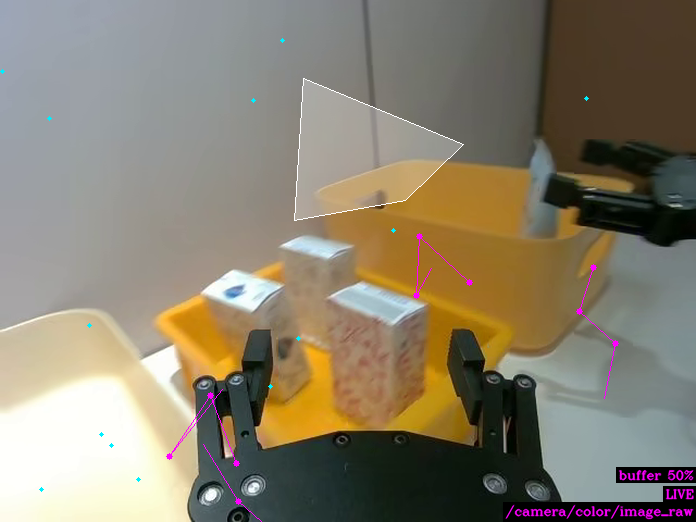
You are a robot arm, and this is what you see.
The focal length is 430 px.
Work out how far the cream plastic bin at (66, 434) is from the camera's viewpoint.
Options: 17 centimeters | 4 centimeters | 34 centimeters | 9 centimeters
34 centimeters

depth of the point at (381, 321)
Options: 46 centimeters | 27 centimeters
27 centimeters

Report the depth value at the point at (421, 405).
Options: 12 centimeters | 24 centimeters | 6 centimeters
24 centimeters

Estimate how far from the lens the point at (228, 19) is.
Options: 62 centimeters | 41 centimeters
41 centimeters

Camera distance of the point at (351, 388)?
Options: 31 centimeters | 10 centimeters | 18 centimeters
31 centimeters

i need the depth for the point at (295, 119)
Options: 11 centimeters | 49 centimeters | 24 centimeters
49 centimeters

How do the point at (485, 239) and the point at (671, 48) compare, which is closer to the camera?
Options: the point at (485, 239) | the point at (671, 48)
the point at (485, 239)

